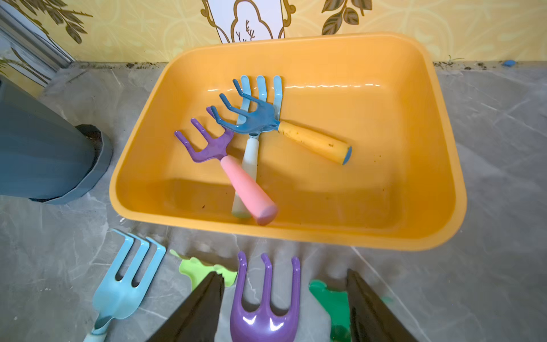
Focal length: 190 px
Taking its longest dimension, the orange storage box measures about 35.0cm.
Given the light blue fork and the dark green rake, the farther one from the lens is the light blue fork.
Of the yellow handle at <314, 142> and the pink handle at <248, 189>, the one in front from the camera's view is the pink handle.
